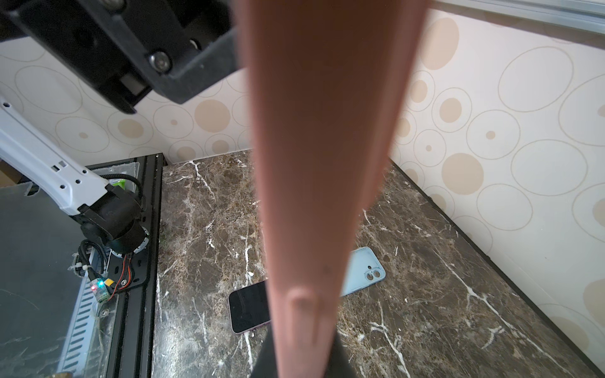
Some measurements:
Is the point at (213, 142) further away from the camera than the point at (119, 230)? Return a boolean. true
depth check: the point at (447, 191) vs the point at (184, 53), which is farther the point at (447, 191)
Need depth of the point at (252, 273) from the camera. ~44.8cm
Tell me the distance between the camera and the point at (95, 71). ~8.6cm
